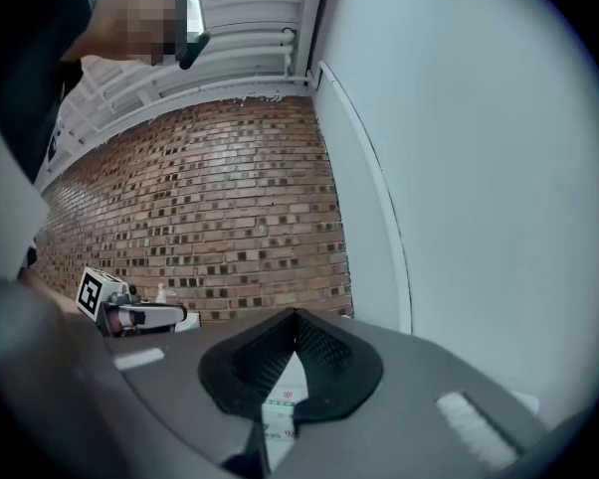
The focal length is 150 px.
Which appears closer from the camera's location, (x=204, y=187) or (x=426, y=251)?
(x=426, y=251)

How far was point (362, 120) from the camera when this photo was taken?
1.645 ft

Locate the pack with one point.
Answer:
[279,415]

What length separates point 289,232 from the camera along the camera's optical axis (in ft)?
2.658

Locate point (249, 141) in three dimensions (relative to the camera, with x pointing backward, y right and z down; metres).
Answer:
(-0.877, -0.340, -0.664)

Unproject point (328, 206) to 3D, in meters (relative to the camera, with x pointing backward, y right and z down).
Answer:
(-0.865, 0.174, -0.196)

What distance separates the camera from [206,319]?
67.7cm

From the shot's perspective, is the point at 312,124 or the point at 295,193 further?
the point at 312,124

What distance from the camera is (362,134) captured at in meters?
0.506

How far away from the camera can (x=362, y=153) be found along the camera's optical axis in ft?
1.824

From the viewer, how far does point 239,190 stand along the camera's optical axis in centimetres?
81.3

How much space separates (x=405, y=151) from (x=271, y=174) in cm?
71.4

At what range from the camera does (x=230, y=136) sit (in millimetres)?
868

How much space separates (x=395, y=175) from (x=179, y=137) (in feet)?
4.634

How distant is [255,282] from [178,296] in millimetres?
455

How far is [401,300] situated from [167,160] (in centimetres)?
151.4

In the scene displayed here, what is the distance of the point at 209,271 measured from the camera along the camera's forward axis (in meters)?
0.721

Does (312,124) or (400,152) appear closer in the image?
(400,152)
